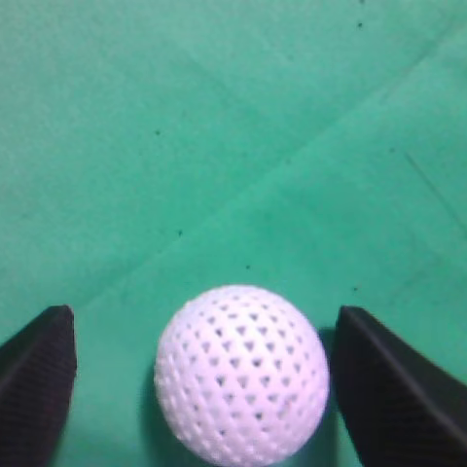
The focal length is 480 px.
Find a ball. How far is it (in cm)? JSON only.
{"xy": [241, 372], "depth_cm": 9.6}
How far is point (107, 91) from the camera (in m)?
0.131
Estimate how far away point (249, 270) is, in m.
0.134
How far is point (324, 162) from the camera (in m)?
0.132
